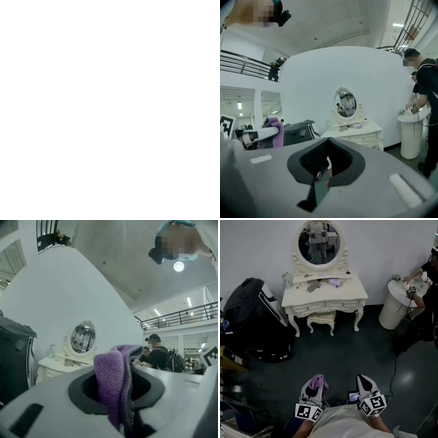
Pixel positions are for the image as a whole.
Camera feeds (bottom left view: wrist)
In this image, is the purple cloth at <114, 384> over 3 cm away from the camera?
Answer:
yes
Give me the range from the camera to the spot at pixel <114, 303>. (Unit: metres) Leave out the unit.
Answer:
1.713
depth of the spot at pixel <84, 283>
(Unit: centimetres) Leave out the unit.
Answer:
136.0
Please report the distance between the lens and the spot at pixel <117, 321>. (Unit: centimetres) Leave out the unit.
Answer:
168.1
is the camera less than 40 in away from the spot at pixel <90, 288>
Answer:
no
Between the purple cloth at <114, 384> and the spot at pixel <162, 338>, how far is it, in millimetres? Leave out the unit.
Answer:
4294
